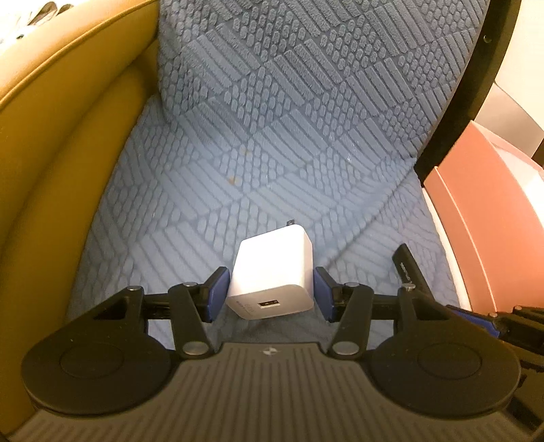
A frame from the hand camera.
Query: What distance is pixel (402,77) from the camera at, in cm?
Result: The depth is 25.3 cm.
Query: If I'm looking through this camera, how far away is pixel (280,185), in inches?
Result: About 10.8 in from the camera.
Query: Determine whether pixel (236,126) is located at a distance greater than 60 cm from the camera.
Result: No
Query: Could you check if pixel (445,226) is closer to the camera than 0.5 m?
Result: Yes
